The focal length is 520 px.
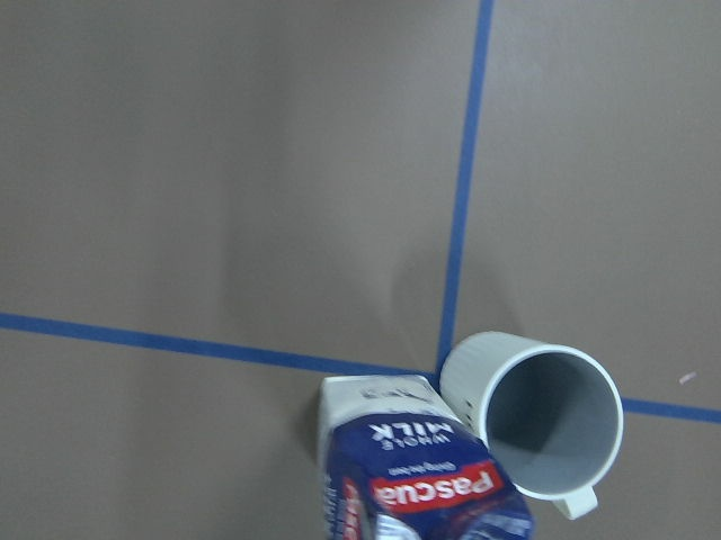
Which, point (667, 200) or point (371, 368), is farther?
point (667, 200)

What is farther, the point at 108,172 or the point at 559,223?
the point at 559,223

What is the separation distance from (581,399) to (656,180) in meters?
0.199

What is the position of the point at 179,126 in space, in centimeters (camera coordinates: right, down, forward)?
(-13.4, -10.9, 38.8)

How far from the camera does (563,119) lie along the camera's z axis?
0.421 meters

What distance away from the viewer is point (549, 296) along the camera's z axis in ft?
1.357

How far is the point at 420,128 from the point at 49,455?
363mm

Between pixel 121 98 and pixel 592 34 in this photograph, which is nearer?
pixel 121 98

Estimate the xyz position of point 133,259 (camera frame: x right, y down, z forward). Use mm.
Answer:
(-165, -10, 381)

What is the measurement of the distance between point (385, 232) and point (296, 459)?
0.183 metres

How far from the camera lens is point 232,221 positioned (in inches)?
15.35

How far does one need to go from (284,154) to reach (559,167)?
0.217 meters

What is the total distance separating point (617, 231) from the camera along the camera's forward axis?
1.384 ft

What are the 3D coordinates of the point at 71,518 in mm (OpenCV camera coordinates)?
(-205, 174, 370)

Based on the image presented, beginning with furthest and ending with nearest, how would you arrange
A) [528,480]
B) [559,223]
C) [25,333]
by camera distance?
[559,223] → [25,333] → [528,480]

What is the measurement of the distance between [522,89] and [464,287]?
0.165 metres

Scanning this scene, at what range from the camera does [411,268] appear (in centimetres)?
40.3

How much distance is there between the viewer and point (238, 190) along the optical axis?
0.391 m

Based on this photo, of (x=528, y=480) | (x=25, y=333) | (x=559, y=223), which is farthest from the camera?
(x=559, y=223)

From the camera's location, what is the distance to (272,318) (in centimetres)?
39.0

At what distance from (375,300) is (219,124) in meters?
0.177

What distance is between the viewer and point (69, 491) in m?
0.371

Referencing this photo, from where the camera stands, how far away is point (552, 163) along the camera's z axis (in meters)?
0.418
